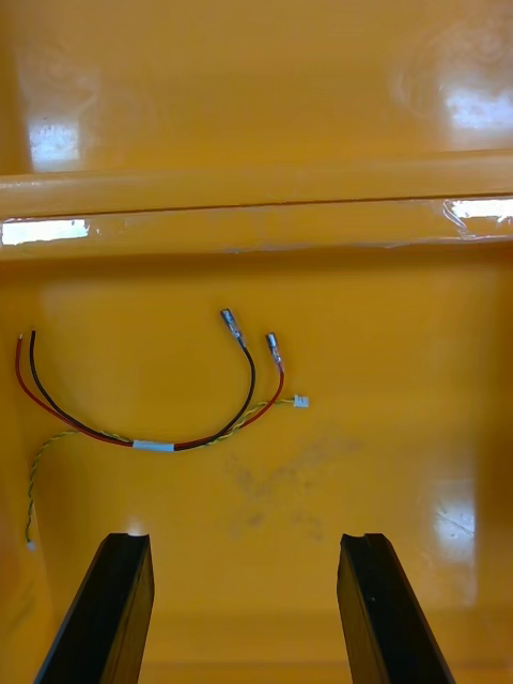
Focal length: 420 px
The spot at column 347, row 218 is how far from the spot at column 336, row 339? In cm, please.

8.8

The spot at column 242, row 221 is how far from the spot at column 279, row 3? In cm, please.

12.3

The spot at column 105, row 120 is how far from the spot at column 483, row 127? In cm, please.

18.8

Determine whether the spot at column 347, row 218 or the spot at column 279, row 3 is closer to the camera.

spot at column 347, row 218

